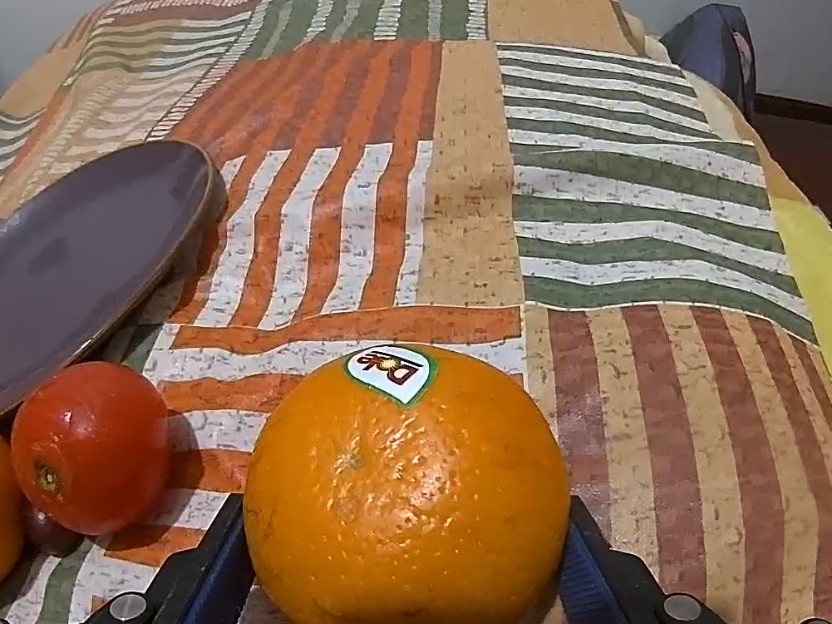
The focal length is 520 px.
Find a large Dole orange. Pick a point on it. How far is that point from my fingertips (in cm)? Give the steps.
Where the fingertips would meet: pixel (405, 521), depth ~ 12.9 cm
Large Dole orange: pixel (408, 482), depth ~ 8.0 cm
Forward = object depth - fingertip depth = 8.0 - 12.9 = -4.9 cm
Right of the fingertips ~ 0.0 cm
Down from the fingertips ~ -2.0 cm
Straight-line distance = sqrt(forward**2 + right**2 + down**2) = sqrt((-4.9)**2 + 0.0**2 + (-2.0)**2) = 5.3 cm
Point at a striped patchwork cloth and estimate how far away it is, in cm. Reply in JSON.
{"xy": [450, 141], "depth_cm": 21.1}
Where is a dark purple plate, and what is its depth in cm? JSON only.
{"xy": [81, 254], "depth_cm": 21.4}
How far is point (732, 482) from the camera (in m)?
0.110
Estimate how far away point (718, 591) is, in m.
0.098
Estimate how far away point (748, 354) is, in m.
0.132
